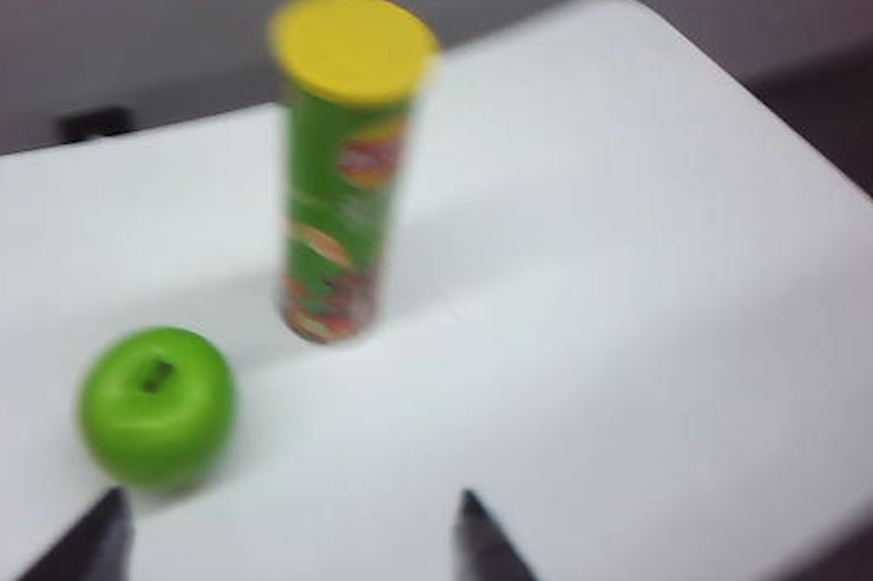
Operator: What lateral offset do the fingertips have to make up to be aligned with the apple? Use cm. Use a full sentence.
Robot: Taken left-right from the claw, the apple is located 9.1 cm to the left.
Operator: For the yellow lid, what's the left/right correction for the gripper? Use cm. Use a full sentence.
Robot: Centering the tool tip on the yellow lid calls for a sideways translation of 0.3 cm to the right.
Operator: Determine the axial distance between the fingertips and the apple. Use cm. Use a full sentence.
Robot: Projected onto the approach axis, the distance from the fingertips to the apple comes to 20.5 cm.
